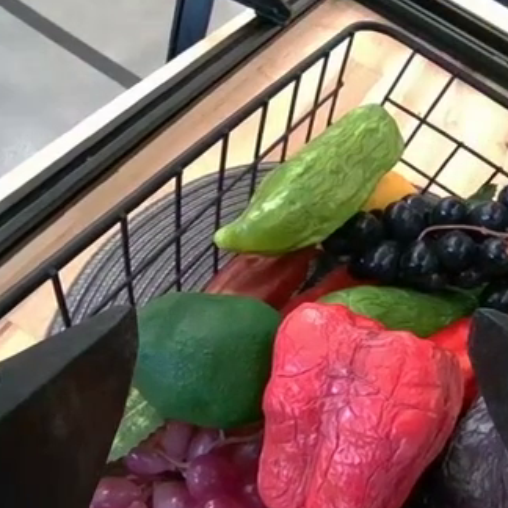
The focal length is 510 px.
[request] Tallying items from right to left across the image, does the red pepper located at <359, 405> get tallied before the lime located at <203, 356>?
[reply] yes
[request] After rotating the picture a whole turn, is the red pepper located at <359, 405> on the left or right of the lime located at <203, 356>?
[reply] right
